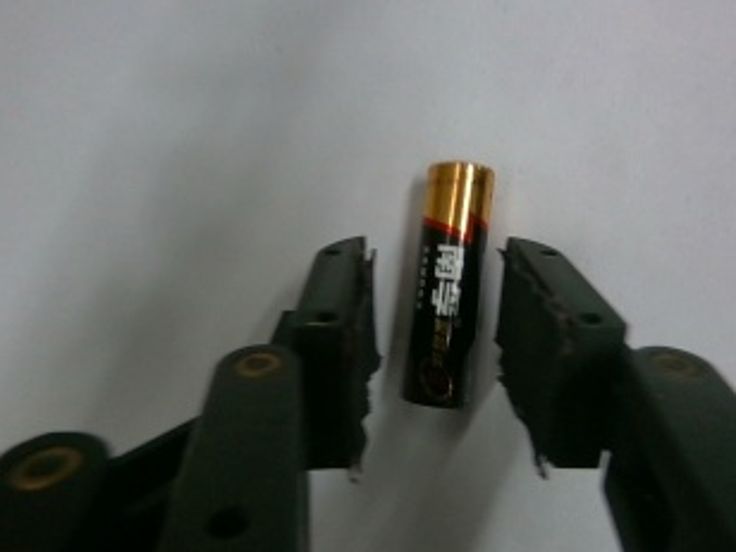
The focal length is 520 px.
> What does the battery measure lengthwise?
48 mm.
> How far does the battery lie from the point of view of this shot?
106 mm.
